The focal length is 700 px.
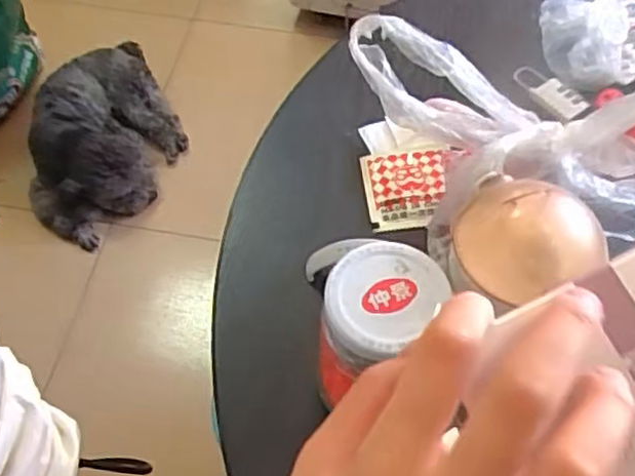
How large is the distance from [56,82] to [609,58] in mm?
1078

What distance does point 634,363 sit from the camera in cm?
23.7

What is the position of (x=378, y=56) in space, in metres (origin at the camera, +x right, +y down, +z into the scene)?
(0.032, -0.095, 0.367)

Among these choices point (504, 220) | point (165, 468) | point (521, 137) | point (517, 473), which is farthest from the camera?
point (165, 468)

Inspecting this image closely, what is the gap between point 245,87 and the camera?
5.904 ft

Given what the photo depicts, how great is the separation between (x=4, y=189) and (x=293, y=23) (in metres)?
0.737

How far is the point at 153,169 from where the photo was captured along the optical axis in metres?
1.340

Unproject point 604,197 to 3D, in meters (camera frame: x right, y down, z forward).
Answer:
(0.166, -0.023, 0.409)

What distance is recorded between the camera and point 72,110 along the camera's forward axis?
1290 millimetres

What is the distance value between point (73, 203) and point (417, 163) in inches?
35.55

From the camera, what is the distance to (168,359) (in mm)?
1186

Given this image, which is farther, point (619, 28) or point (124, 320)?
point (124, 320)

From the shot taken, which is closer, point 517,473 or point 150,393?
point 517,473

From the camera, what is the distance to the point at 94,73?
1358 mm

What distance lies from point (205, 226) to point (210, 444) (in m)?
0.398

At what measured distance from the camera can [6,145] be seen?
4.268 ft

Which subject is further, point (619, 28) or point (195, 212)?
point (195, 212)

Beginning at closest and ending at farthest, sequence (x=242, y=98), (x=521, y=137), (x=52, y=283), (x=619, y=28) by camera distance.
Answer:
(x=521, y=137)
(x=619, y=28)
(x=52, y=283)
(x=242, y=98)

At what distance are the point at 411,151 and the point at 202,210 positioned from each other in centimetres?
86.9

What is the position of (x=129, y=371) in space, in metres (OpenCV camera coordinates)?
(-0.326, 0.233, 1.201)

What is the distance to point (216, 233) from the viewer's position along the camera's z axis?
1.290 metres

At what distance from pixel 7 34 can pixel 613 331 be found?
1.332 m

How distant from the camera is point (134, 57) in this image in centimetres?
141.0
